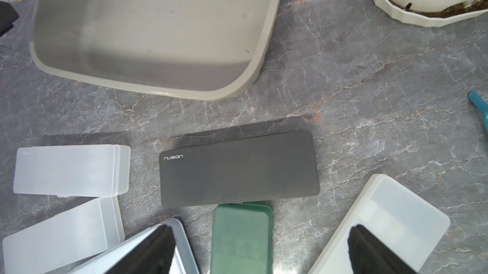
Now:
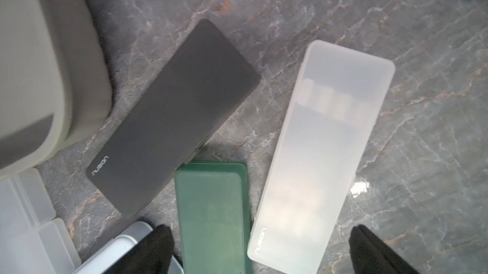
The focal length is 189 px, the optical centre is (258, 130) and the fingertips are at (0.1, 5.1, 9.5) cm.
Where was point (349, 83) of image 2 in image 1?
[408, 218]
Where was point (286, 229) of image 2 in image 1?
out of view
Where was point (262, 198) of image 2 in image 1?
out of view
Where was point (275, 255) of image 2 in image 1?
out of view
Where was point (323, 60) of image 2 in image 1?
[389, 194]
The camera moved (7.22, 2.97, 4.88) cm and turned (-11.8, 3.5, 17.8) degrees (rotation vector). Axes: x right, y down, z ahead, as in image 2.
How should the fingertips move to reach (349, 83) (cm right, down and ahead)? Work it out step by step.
Same point in image 1: (408, 218)
Lens distortion: small
Without the rotation = (408, 218) rotated by (11.8, -3.5, -17.8) degrees = (396, 129)
Parallax in x = 396 - 349 = 47 px
Pixels from centre = 396 - 258 = 138 px
Depth = (focal length * move right - pixels from centre * move ahead) / parallax = (189 * 7.22 - 138 * 4.88) / 47 = (1364.58 - 673.44) / 47 = 691.14 / 47 = 14.7 cm
Right of the camera: about 7.1 cm
Down from the camera: about -3.4 cm
Offset = (right, down, depth) - fingertips = (7.1, -3.4, 14.7) - (0.1, 5.1, 9.5) = (7.0, -8.5, 5.2) cm
Is that point where the fingertips would close? no
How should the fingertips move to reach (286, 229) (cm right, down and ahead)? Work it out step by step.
Same point in image 1: out of view, so can't triangulate
Estimated depth: about 18.1 cm
Right of the camera: about 2.6 cm
Down from the camera: about 8.9 cm
Offset = (right, down, depth) - fingertips = (2.6, 8.9, 18.1) - (0.1, 5.1, 9.5) = (2.5, 3.8, 8.6) cm
Is that point where the fingertips would close? no
